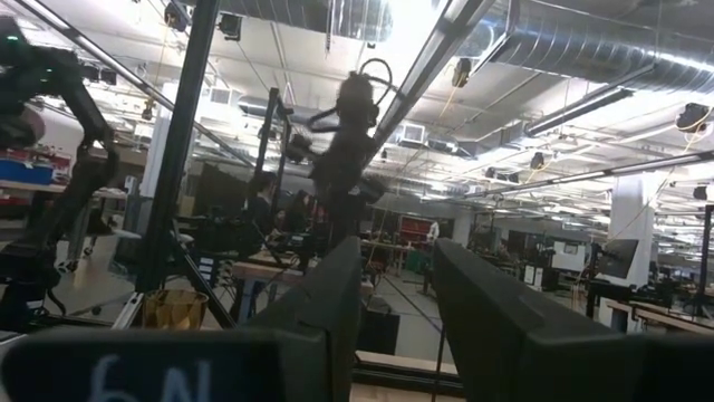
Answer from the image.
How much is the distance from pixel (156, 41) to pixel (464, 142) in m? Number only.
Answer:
4.22
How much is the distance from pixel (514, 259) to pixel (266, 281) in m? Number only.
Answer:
4.16
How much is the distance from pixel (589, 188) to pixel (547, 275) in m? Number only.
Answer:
1.50
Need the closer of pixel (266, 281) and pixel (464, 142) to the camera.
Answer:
pixel (266, 281)
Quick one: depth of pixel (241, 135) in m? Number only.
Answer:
5.06
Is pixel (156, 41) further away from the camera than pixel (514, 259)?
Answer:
no
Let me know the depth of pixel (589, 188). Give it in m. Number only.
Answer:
5.28
